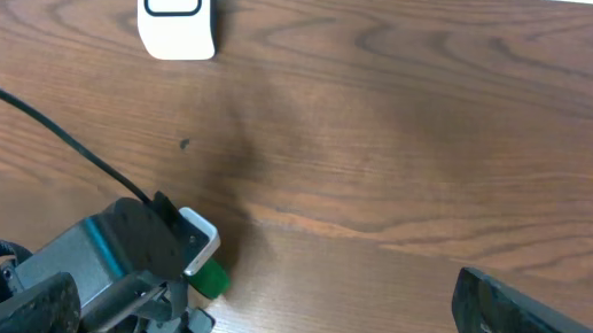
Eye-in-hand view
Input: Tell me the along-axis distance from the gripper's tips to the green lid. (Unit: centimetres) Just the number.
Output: 22.4
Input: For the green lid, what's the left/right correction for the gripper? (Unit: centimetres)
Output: left: 5.3
